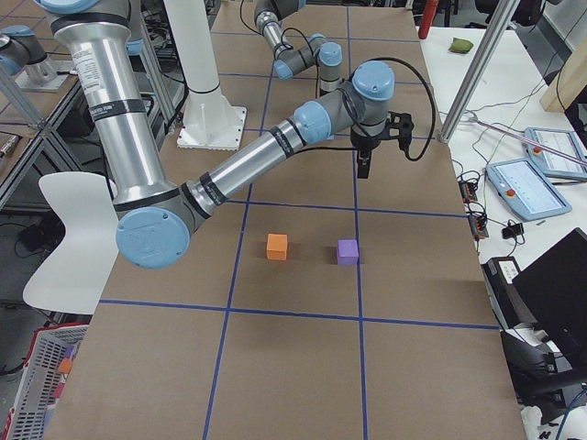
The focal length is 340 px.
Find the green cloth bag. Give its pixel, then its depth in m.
(459, 45), 2.018 m
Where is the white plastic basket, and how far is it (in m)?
(54, 347), 1.667 m
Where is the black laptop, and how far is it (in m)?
(553, 288), 0.869 m
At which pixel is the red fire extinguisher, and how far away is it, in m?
(428, 13), 2.005 m
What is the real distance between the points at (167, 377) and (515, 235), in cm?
126.4
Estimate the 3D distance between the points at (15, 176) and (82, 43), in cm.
120.2
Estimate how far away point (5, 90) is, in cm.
136.3
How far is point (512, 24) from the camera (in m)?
1.021
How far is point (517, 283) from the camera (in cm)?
101.2
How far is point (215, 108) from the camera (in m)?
1.351
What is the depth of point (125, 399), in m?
0.882
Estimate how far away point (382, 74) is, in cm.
60.6
